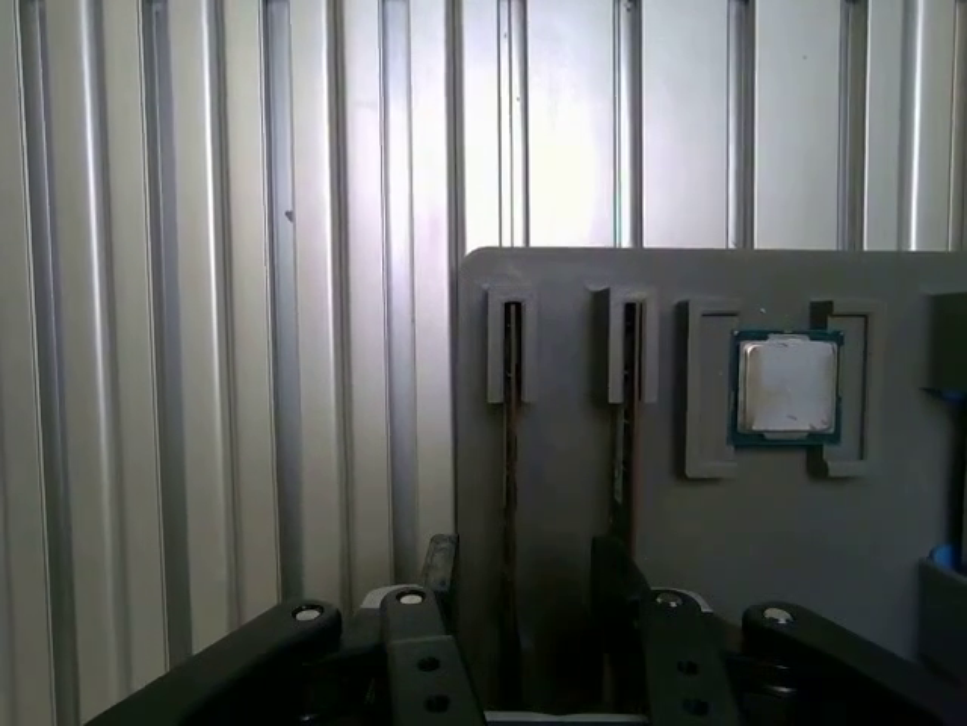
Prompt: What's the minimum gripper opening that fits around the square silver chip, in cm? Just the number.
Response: 3.3

